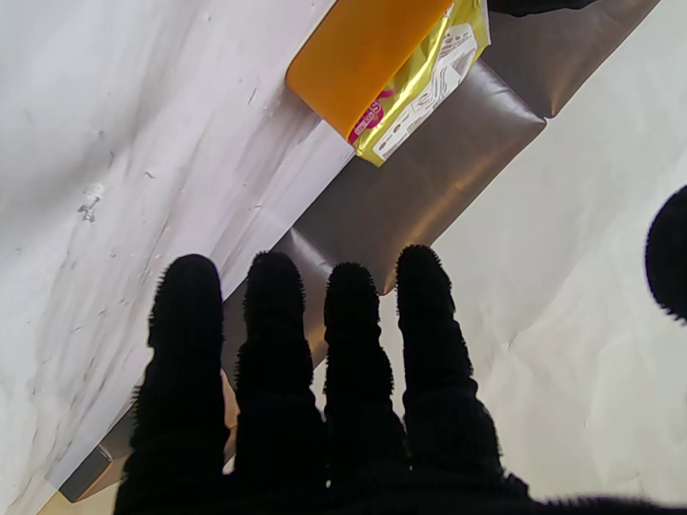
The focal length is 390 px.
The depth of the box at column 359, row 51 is 9.8 inches.
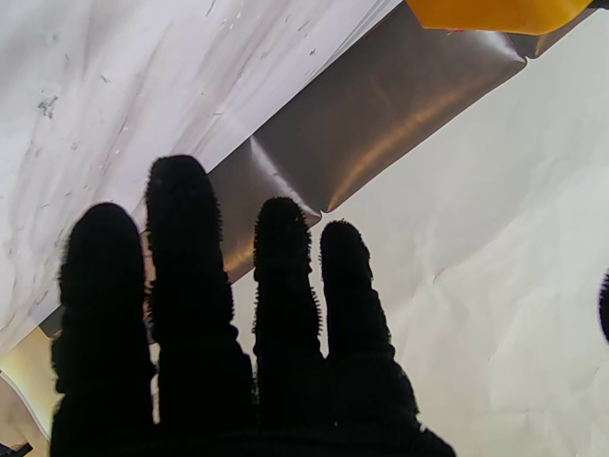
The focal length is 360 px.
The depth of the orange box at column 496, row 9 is 8.6 inches.
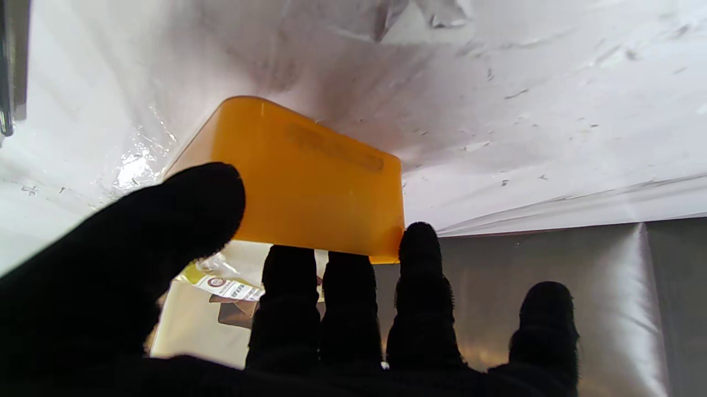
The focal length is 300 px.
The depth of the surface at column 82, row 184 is 9.8 inches.
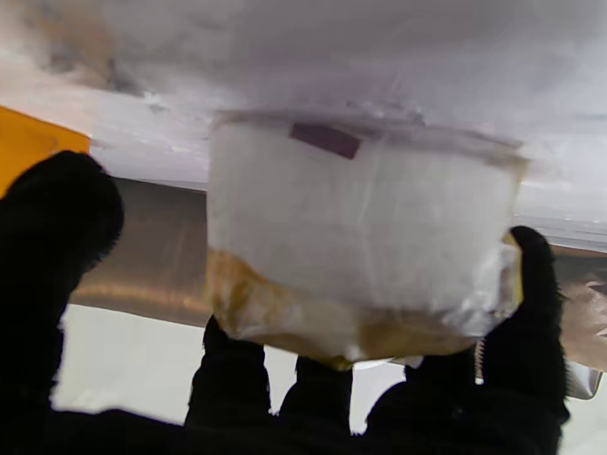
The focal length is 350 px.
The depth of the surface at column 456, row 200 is 3.2 inches.
